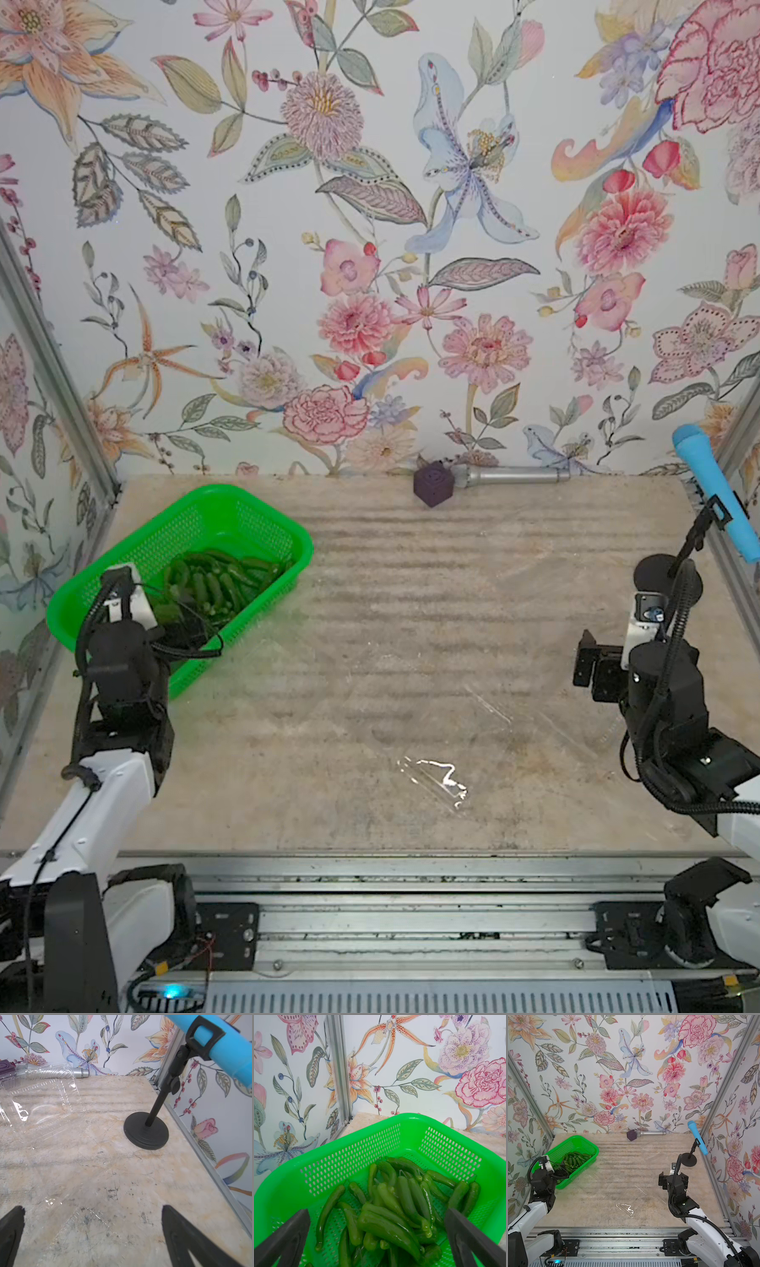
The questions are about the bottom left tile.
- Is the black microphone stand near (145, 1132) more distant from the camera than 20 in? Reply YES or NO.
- NO
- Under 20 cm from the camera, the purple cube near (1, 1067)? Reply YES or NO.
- NO
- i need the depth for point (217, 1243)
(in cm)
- 28.1 cm
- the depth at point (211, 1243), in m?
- 0.077 m
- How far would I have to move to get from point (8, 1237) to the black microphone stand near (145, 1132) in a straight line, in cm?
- 33.7 cm
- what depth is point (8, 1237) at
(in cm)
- 6.9 cm
